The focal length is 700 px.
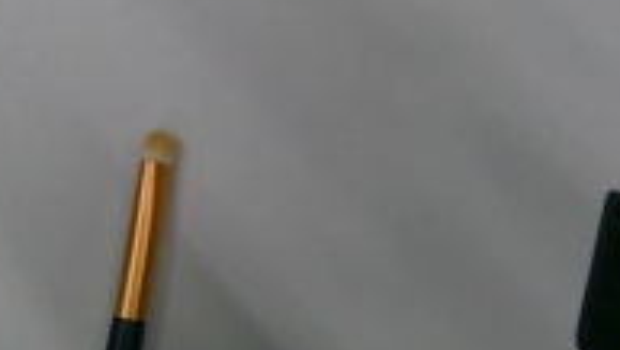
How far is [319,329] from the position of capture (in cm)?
16.0

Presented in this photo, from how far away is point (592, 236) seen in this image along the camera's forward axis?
6.88 inches

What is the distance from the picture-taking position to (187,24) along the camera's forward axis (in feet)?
0.56

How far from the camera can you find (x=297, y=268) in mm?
162

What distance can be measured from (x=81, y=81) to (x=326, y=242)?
0.229ft

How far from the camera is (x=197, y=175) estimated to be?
0.16 meters

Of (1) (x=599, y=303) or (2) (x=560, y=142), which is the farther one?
(2) (x=560, y=142)

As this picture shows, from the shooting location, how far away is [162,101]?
16.6cm

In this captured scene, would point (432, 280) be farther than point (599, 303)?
Yes

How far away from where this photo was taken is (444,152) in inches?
6.84

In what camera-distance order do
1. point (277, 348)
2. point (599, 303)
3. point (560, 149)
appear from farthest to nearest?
point (560, 149) > point (277, 348) > point (599, 303)

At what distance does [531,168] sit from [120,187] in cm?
9.6

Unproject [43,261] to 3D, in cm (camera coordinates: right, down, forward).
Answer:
(-6.1, 2.0, 15.3)

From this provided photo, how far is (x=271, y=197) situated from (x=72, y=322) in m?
0.05

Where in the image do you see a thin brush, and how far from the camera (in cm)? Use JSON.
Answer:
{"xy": [130, 316], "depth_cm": 15.0}

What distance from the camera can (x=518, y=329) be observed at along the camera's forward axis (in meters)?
0.17

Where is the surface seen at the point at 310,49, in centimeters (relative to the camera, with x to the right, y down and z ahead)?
(-0.1, -3.1, 17.4)

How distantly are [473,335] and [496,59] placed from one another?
0.217 ft
